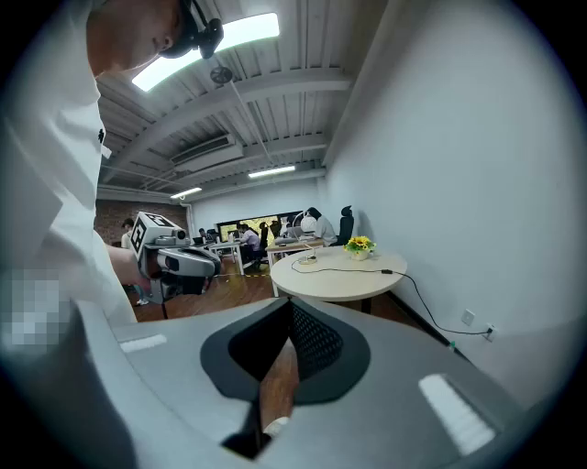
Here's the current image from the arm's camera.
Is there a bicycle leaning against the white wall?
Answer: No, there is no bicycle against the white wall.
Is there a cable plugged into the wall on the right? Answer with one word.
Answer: Yes
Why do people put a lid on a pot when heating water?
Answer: A lid keeps heat in, so the water boils faster.
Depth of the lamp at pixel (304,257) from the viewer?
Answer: Approximately 115.7 cm
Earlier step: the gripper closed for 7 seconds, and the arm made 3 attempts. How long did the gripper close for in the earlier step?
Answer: The gripper closed for 7 seconds.
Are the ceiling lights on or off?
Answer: The ceiling lights are on.
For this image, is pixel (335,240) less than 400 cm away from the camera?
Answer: Yes
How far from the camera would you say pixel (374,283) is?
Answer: Approximately 59.2 cm
